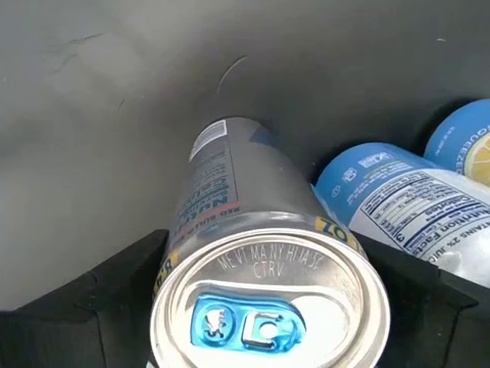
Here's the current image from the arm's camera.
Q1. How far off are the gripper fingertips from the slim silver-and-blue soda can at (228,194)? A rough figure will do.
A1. approx 4 centimetres

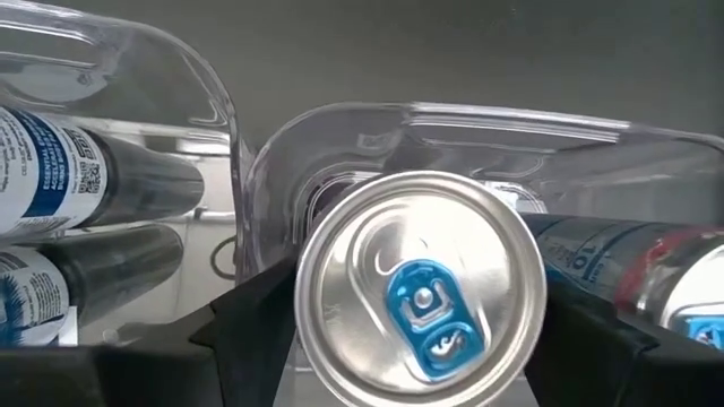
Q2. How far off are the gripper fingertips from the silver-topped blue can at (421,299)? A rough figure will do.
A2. approx 3 centimetres

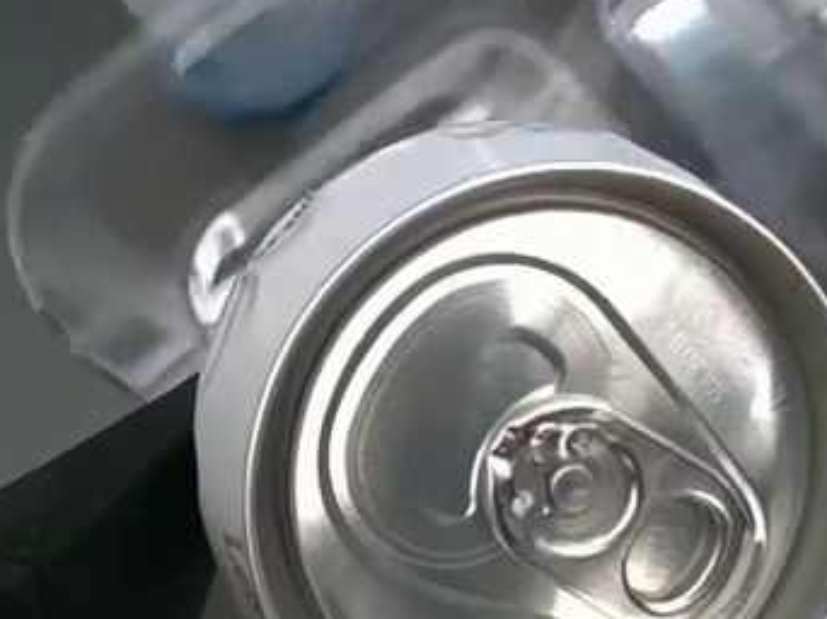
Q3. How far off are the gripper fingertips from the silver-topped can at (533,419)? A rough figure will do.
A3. approx 4 centimetres

